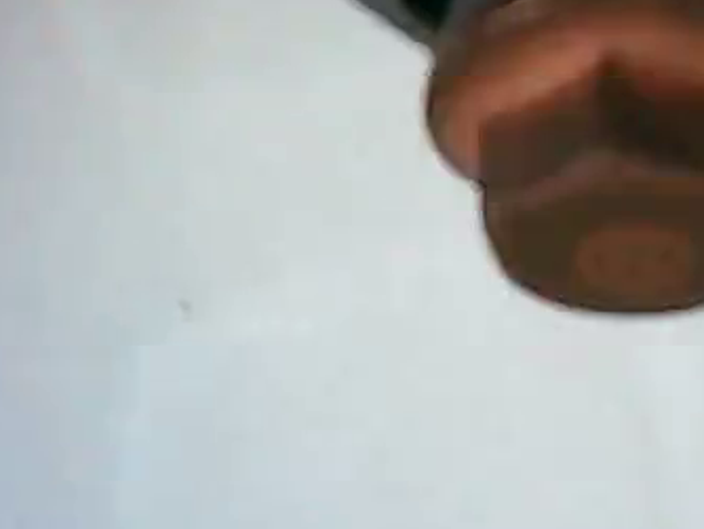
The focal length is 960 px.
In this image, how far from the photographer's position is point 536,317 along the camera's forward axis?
20.3 centimetres

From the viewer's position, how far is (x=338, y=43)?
0.18 m

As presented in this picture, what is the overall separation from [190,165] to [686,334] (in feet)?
0.36

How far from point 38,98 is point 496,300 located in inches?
3.95

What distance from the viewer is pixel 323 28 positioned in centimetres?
18.2

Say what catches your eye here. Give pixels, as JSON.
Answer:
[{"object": "copper bolt", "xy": [635, 152]}]

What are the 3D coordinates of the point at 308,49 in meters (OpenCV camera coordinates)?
(-0.008, -0.041, 0.183)

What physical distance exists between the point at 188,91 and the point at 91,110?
0.064 ft

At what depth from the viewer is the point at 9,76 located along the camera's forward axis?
185mm

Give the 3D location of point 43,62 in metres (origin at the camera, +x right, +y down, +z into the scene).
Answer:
(-0.059, -0.039, 0.184)

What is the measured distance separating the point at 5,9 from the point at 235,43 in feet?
0.14

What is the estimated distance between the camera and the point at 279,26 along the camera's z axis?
0.596ft

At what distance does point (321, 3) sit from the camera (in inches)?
7.11

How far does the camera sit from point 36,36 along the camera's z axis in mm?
183

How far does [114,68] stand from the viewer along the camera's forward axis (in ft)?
0.61
